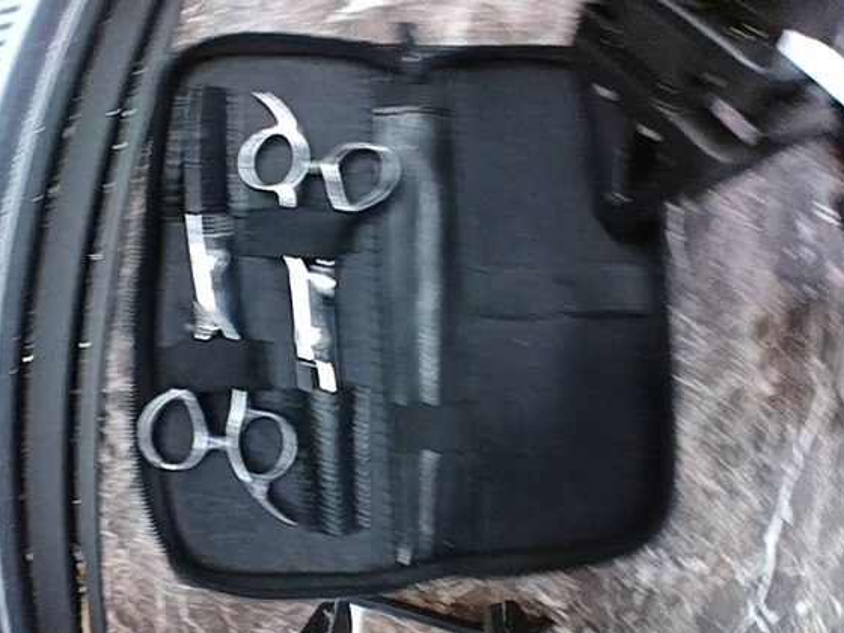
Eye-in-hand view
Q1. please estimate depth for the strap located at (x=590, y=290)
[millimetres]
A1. ~196 millimetres

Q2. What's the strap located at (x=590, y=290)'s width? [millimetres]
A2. ~17 millimetres

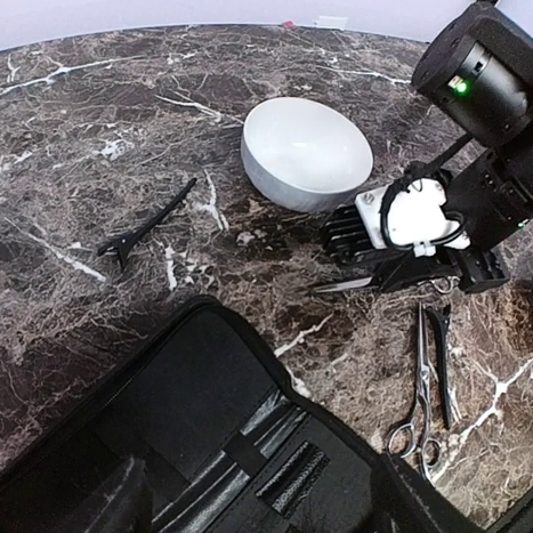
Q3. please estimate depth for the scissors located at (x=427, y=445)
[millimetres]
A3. ~284 millimetres

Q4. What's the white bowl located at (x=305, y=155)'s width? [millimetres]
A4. ~109 millimetres

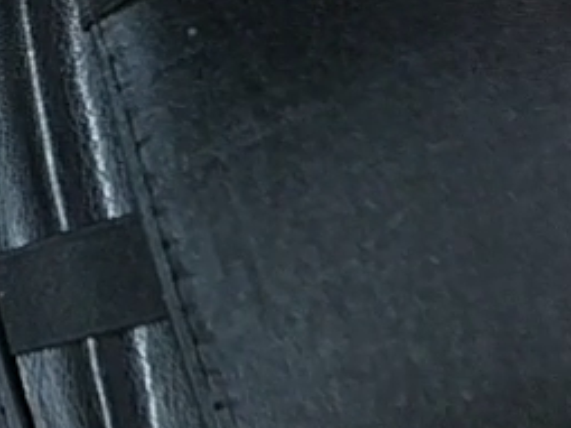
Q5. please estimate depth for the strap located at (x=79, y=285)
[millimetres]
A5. ~123 millimetres

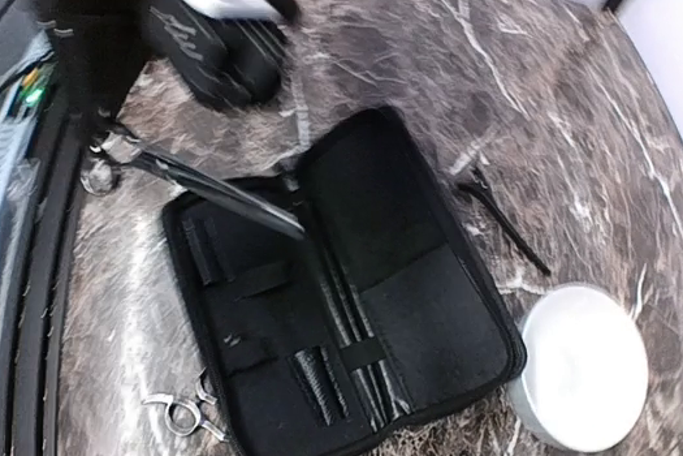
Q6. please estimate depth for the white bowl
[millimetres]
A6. ~263 millimetres

